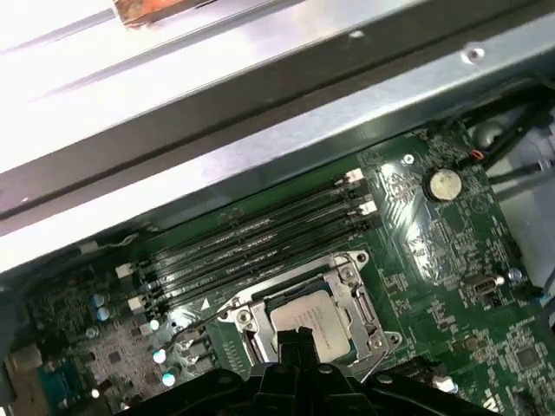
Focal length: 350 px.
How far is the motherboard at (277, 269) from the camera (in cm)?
22.4
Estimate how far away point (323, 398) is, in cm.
9.5
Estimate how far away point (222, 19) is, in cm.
24.4
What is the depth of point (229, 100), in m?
0.069
